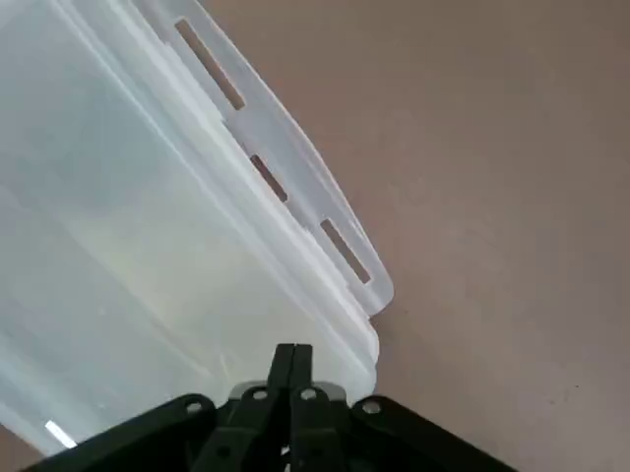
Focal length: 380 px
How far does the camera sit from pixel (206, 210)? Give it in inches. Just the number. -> 10.4
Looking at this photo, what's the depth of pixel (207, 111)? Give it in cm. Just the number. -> 17.8
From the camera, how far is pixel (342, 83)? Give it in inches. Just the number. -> 10.1
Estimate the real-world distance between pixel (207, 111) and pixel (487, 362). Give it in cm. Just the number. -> 31.1
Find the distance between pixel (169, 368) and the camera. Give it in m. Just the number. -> 0.293
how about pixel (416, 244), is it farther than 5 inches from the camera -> Yes.
